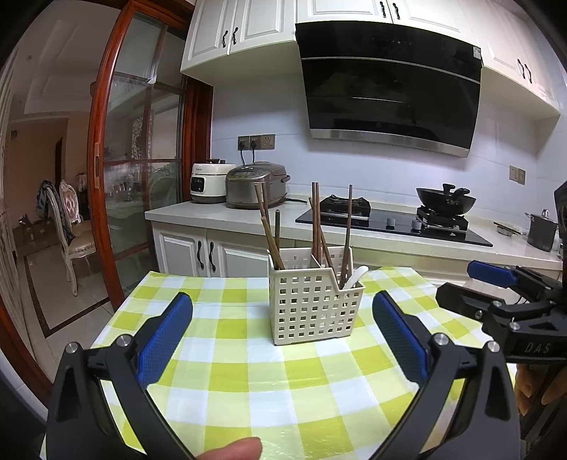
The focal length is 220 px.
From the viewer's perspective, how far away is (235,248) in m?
0.842

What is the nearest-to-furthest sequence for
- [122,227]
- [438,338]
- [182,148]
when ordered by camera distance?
[438,338]
[122,227]
[182,148]

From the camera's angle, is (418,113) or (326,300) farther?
(418,113)

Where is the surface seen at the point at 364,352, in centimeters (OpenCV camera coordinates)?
(13.8, 20.2, 31.0)

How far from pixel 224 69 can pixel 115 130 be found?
718mm

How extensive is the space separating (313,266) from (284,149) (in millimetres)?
1046

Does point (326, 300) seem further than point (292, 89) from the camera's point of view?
No

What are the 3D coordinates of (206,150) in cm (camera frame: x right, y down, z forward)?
(-53.4, -57.7, 138.8)

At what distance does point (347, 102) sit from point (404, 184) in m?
0.541

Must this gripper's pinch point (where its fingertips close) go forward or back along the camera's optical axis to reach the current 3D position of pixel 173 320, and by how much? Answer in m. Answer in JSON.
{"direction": "back", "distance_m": 0.040}

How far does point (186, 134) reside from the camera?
1284 millimetres

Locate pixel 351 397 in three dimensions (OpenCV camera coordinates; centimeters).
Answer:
(9.3, 22.5, 22.6)

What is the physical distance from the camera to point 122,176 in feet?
3.007

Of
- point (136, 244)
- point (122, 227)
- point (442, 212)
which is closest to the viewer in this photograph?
point (442, 212)

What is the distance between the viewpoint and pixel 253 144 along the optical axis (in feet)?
4.280

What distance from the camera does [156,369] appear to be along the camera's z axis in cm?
6.7

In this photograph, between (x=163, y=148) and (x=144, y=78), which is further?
(x=163, y=148)

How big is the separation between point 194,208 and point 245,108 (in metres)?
0.752

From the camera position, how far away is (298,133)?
1.193m

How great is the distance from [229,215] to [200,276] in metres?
0.326

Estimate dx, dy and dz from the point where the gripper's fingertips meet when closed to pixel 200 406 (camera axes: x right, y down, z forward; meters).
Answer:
(-0.107, 0.192, 0.074)

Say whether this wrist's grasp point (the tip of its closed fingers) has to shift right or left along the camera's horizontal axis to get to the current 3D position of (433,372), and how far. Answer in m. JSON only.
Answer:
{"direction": "right", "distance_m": 0.052}

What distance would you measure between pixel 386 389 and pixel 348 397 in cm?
6.1

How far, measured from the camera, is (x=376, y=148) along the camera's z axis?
3.508 feet

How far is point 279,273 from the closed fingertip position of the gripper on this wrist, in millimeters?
160

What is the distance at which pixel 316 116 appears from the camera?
100.0 cm

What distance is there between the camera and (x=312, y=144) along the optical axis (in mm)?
1185
